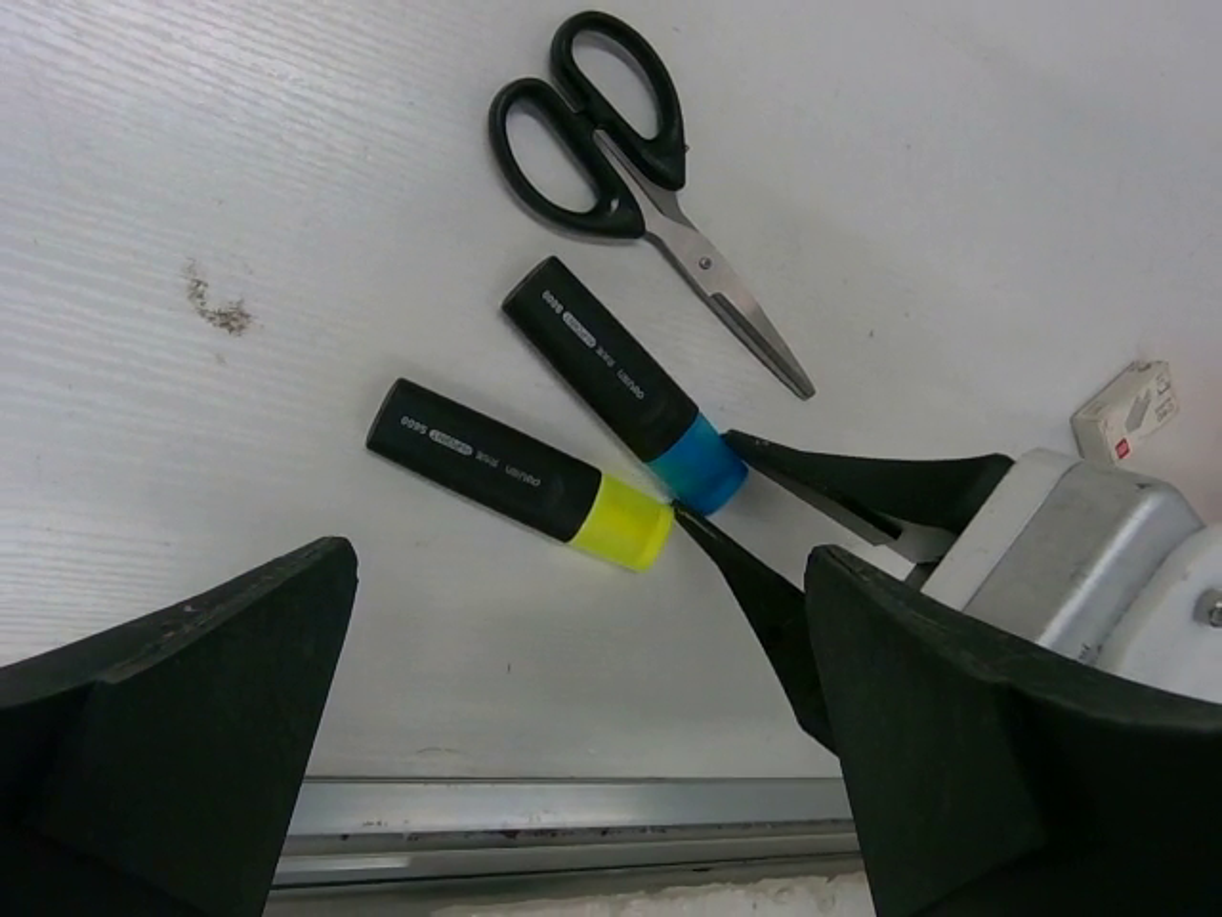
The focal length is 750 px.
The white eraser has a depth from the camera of 35.9 centimetres.
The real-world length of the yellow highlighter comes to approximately 10.4 centimetres.
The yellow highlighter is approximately 2.6 centimetres in width.
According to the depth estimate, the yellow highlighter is 22.4 centimetres from the camera.
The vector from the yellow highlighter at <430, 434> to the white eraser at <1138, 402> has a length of 34.1 centimetres.
